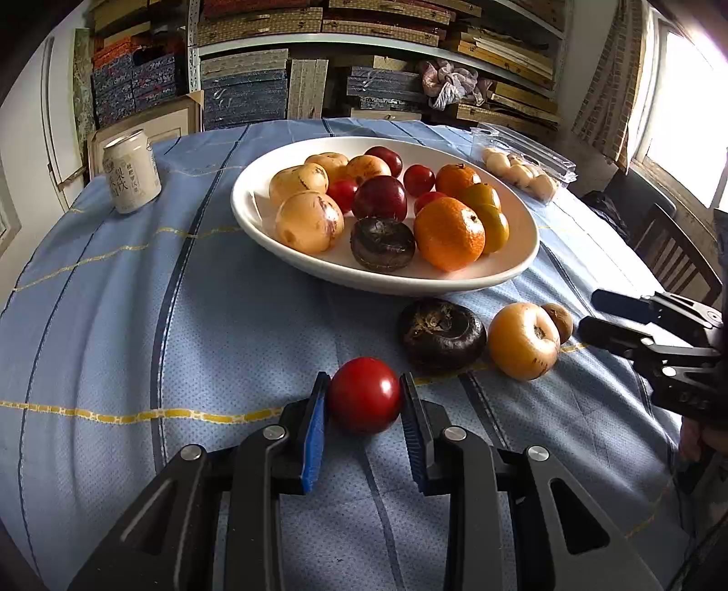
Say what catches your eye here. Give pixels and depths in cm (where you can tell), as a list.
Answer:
- blue tablecloth (137, 341): 12.8 cm
- pale striped melon (523, 341): 12.3 cm
- white bowl (282, 255): 13.9 cm
- dark flattened fruit (442, 334): 13.5 cm
- red tomato (365, 394): 10.0 cm
- white can (132, 177)

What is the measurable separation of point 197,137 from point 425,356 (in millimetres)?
619

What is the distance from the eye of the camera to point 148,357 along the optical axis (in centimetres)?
12.4

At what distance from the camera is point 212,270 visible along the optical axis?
0.173 m

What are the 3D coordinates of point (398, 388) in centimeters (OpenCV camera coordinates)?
(1.3, 3.2, 11.0)

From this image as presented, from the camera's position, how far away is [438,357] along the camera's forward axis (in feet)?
0.430

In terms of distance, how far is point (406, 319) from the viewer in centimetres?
14.4

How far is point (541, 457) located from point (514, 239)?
185mm

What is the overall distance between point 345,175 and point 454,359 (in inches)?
6.95

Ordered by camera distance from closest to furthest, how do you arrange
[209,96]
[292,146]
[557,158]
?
[292,146]
[557,158]
[209,96]

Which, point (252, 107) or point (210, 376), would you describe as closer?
point (210, 376)

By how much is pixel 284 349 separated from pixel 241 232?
120 mm

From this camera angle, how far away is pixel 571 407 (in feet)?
0.428

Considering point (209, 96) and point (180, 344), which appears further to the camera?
point (209, 96)

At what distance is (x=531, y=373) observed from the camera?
122mm

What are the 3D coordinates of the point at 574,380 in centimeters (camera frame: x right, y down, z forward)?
(13.7, 4.6, 14.3)

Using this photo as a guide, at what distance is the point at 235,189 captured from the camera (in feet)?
0.585

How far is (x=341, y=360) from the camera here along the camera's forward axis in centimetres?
14.1
